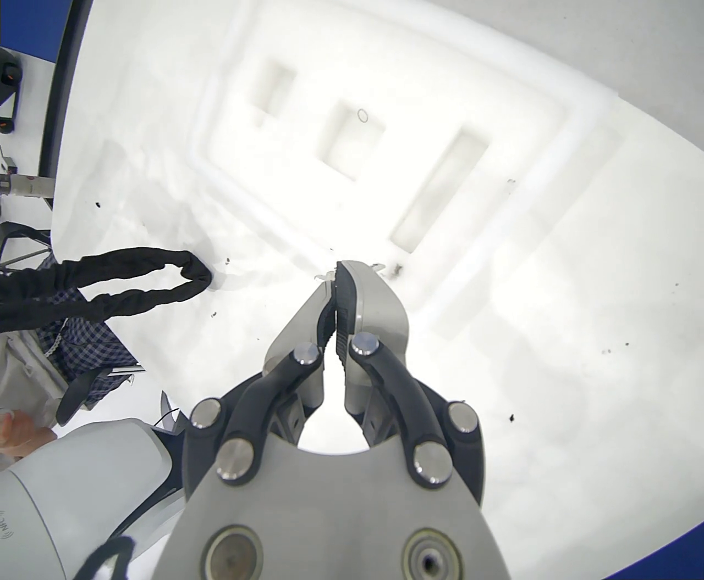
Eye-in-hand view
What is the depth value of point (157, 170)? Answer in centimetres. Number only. 35.9
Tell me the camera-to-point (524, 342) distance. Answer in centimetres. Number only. 21.7
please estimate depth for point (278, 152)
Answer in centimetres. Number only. 25.1
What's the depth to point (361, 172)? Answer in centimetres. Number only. 22.4
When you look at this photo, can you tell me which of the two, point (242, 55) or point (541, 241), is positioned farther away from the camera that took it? point (242, 55)
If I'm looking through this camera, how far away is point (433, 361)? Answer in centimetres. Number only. 25.2
